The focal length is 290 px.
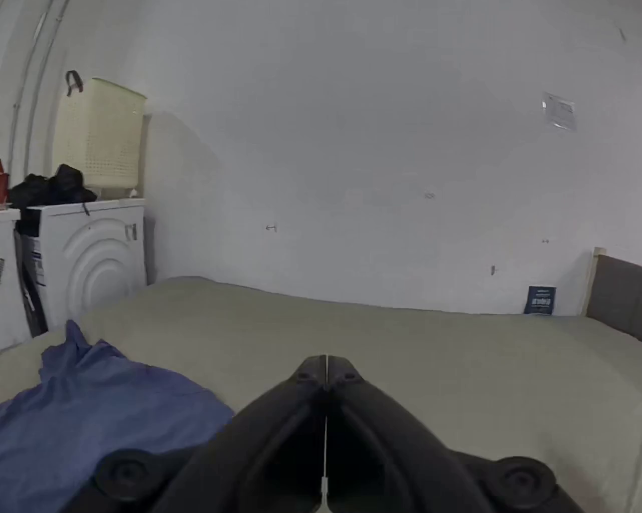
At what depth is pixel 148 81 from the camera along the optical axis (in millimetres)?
1127

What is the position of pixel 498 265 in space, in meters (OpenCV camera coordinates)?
(0.783, 0.047, 1.099)

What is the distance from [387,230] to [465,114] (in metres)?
0.61

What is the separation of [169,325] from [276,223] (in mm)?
611

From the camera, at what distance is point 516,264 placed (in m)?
1.09

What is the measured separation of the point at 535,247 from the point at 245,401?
129.7cm

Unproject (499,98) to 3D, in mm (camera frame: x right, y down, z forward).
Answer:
(784, -686, 960)

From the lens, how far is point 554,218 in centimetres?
102.1

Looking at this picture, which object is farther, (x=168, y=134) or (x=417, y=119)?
(x=168, y=134)

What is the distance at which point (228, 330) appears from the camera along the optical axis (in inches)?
31.25

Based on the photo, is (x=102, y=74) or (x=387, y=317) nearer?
(x=387, y=317)

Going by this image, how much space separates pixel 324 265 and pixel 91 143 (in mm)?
1097

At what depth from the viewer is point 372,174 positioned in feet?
3.60

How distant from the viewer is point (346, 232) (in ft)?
3.79

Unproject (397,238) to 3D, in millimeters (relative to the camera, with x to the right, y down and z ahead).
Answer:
(312, -71, 1133)

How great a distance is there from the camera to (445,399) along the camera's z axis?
54.4 cm

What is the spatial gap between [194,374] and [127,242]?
2.557 feet

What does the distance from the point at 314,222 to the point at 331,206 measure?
0.327ft

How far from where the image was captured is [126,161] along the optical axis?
1045 mm

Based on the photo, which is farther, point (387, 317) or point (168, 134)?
point (168, 134)

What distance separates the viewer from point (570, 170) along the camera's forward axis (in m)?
0.96
